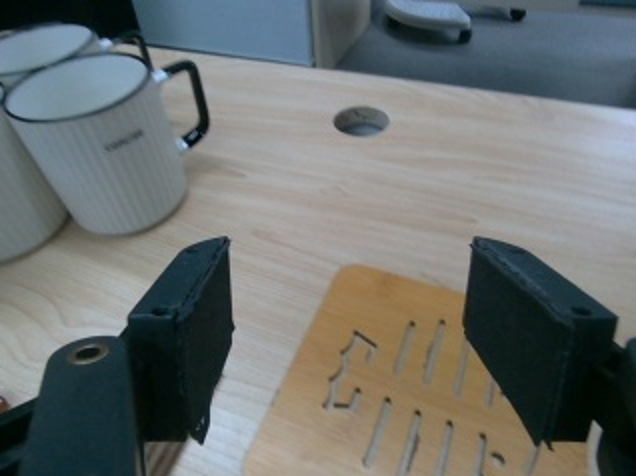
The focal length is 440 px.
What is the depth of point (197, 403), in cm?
7.5
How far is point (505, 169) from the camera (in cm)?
33.0
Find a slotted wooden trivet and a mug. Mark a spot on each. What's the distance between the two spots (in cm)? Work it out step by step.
Slotted wooden trivet: at (393, 409), depth ~ 21.0 cm
Mug: at (53, 107), depth ~ 28.6 cm
Difference in the image plane ~ 27.1 cm
Depth difference = 28.6 - 21.0 = 7.6 cm
Straight-line distance = sqrt(difference in the image plane**2 + depth difference**2) = sqrt(27.1**2 + 7.6**2) = 28.1 cm
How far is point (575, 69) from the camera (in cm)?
156.9
